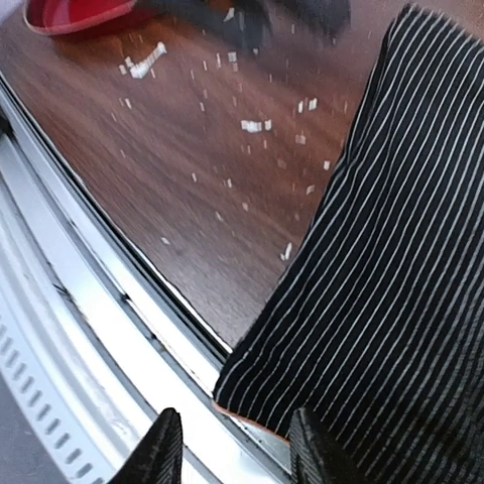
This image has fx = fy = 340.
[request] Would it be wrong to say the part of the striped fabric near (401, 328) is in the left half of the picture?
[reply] yes
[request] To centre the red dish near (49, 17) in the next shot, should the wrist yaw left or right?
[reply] left
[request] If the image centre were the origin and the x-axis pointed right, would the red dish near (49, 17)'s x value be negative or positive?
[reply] negative
